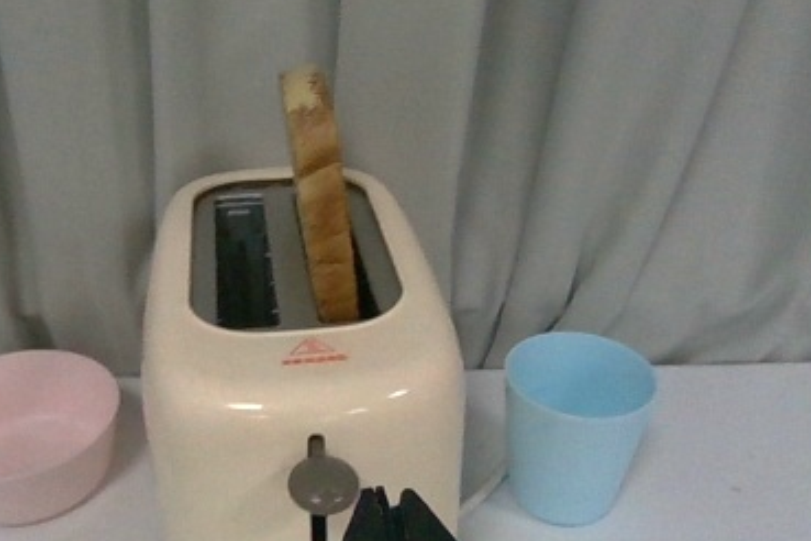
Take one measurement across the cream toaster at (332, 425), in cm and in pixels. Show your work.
Physical size ≈ 12.2 cm
Edge pixels: (146, 425), (462, 425)
Apparent size = 462 - 146 = 316 px
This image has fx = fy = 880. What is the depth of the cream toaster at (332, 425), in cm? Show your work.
Distance from the camera = focal length * physical size / apparent size = 880 * 12.2 / 316 = 34.0 cm
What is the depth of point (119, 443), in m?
0.54
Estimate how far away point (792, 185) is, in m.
0.50
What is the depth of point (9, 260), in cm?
52.1
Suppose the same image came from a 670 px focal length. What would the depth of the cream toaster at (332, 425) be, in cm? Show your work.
Distance from the camera = focal length * physical size / apparent size = 670 * 12.2 / 316 = 25.9 cm
